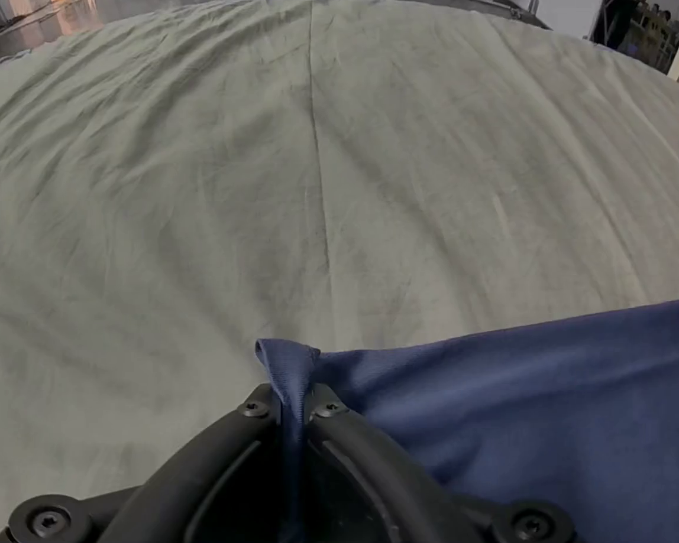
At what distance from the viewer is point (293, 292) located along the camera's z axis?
15.6 centimetres

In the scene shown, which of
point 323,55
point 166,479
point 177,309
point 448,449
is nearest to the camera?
point 166,479

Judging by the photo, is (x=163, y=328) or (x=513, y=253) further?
(x=513, y=253)

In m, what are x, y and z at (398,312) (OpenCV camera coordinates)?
(0.027, 0.019, 0.154)

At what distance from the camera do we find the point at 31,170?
0.619ft

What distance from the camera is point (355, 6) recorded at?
16.73 inches

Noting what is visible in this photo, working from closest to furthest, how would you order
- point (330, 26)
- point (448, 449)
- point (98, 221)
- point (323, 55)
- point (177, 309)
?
point (448, 449), point (177, 309), point (98, 221), point (323, 55), point (330, 26)

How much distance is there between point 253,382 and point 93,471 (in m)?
0.083

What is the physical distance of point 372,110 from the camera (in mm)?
243

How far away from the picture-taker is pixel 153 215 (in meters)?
0.173

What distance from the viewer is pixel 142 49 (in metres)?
0.319

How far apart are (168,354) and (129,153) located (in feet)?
0.526

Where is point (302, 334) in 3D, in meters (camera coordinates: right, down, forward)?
(-0.016, 0.027, 0.145)

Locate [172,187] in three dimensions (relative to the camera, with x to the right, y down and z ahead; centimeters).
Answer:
(-10.2, -5.1, 18.5)

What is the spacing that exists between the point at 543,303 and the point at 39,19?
6.430 meters

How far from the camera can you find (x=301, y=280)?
159mm

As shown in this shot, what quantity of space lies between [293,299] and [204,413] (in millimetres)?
64

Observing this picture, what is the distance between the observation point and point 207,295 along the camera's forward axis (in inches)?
5.92

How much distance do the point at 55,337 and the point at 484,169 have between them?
278 millimetres

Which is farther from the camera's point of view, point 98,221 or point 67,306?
point 98,221

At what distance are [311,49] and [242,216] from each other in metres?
0.248

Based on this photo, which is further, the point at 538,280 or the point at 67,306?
the point at 538,280

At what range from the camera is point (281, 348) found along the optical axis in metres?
0.125
